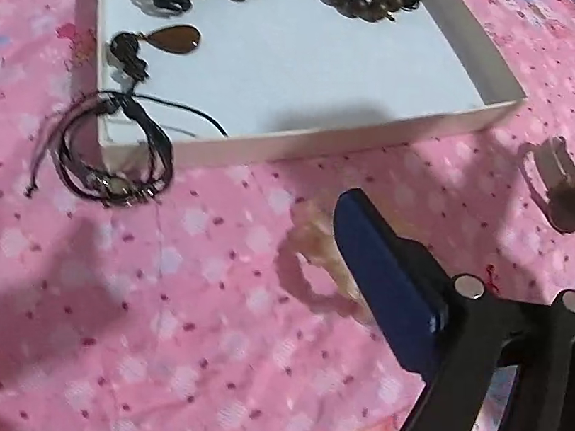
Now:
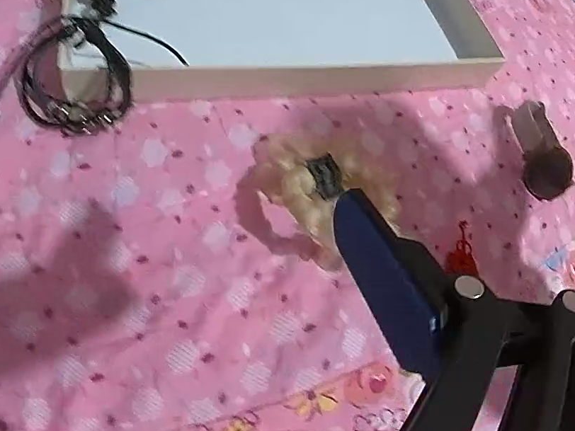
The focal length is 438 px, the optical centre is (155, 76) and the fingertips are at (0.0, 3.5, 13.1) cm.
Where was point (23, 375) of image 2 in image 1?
out of view
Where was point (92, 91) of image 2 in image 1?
[132, 162]
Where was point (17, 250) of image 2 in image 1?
[66, 322]
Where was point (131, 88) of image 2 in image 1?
[172, 161]
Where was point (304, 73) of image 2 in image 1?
[338, 133]
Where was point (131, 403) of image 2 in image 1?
out of view
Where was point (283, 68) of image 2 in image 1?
[318, 131]
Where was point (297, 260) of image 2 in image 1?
[337, 318]
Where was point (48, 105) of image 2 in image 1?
[87, 176]
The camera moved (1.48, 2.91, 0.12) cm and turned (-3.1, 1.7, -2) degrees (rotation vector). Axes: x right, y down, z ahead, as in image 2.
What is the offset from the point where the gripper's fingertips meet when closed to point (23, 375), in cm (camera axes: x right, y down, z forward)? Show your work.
Match in image 1: out of view, so can't triangulate
Depth ≈ 17.1 cm
Right of the camera ≈ -6.5 cm
Down from the camera ≈ 14.7 cm
From the fingertips = (right, down, depth) - fingertips = (-6.5, 14.7, 17.1) - (0.0, 3.5, 13.1) = (-6.5, 11.2, 4.0) cm
Is that point where the fingertips would close? no
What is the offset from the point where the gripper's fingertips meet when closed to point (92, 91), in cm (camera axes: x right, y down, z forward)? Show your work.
Match in image 1: (132, 162)
Lens distortion: small
Without the rotation = (132, 162) rotated by (3.1, -1.7, 2) degrees = (117, 137)
Shift in y = 137 - 91 = 46 px
Pixels from centre = 137 - 76 = 61 px
Depth = (focal length · move down - pixels from centre · move ahead) / shift = (438 · 2.91 - 61 · 0.12) / 46 = (1274.58 - 7.32) / 46 = 1267.26 / 46 = 27.5 cm
Right of the camera = (x - centre x) · depth / focal length = (92 - 155) · 27.5 / 438 = -4.0 cm
Down from the camera = (y - centre y) · depth / focal length = (91 - 76) · 27.5 / 438 = 0.9 cm
From the fingertips = (right, down, depth) - fingertips = (-4.0, 0.9, 27.5) - (0.0, 3.5, 13.1) = (-4.0, -2.6, 14.4) cm
Is that point where the fingertips would close? no
